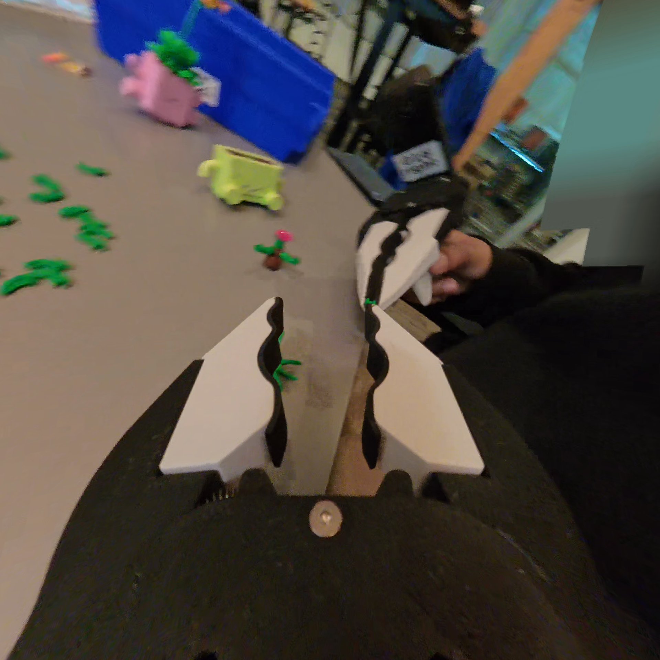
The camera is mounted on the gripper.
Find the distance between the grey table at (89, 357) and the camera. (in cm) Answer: Approx. 15.2 centimeters.
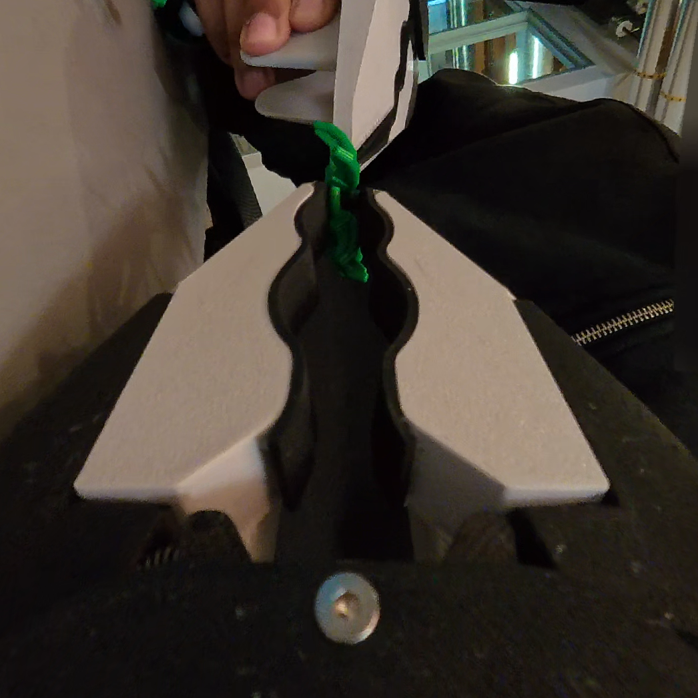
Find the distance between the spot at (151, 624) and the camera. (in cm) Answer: Approx. 5.5 centimeters.
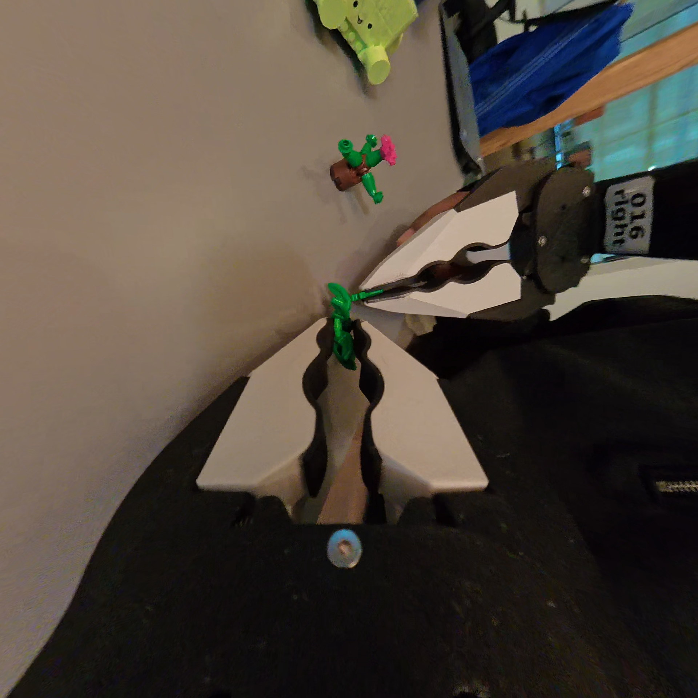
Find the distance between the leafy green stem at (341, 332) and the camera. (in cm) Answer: Approx. 14.9 centimeters.
